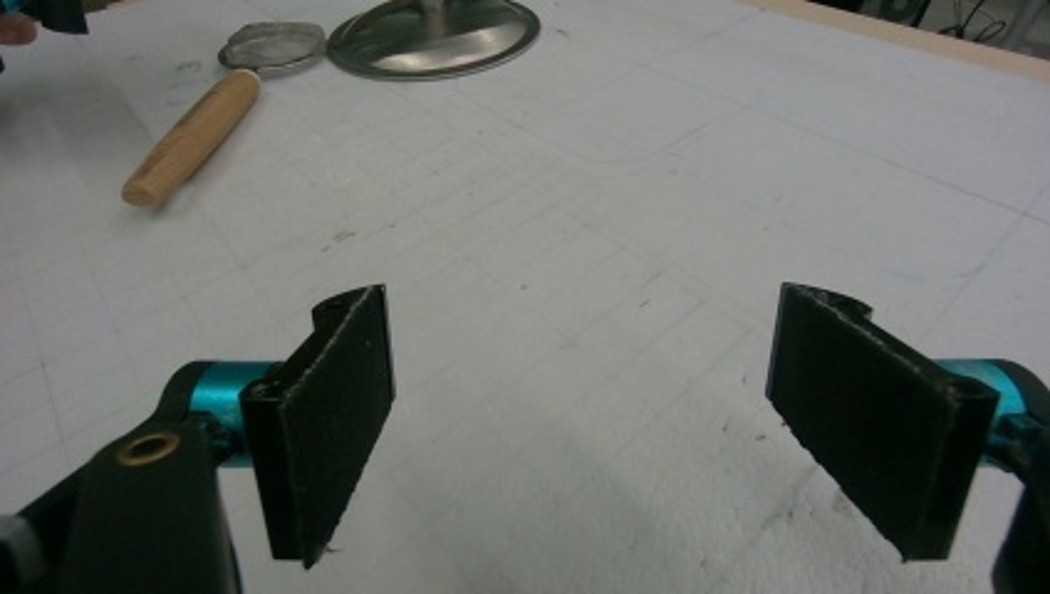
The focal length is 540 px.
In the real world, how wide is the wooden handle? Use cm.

2.1 cm.

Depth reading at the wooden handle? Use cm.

26.5 cm.

